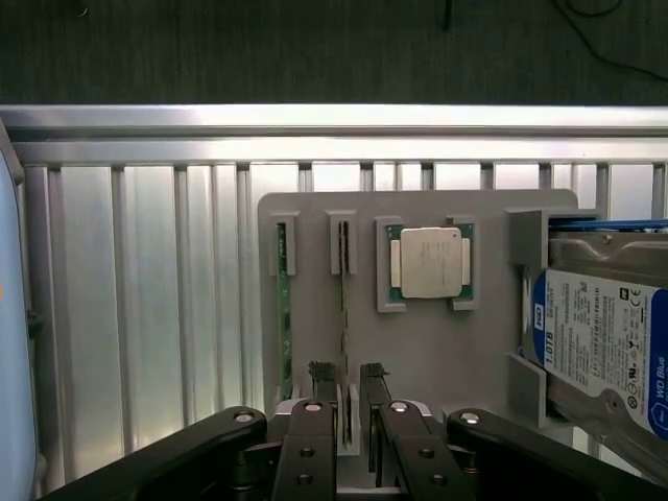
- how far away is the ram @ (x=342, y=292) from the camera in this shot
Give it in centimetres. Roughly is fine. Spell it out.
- twenty-six centimetres
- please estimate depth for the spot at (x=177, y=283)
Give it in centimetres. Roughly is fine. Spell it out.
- twenty-seven centimetres
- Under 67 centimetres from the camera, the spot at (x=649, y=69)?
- no
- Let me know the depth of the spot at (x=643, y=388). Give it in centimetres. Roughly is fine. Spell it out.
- seventeen centimetres
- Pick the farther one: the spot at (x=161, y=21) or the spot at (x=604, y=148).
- the spot at (x=161, y=21)
